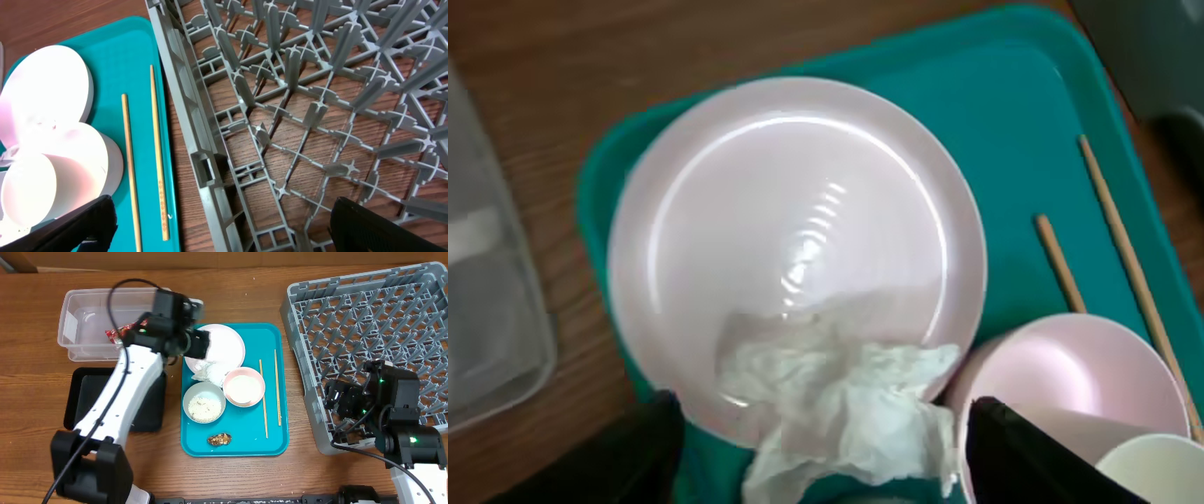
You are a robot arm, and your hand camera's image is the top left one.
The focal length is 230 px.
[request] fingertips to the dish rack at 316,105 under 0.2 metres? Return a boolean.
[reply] True
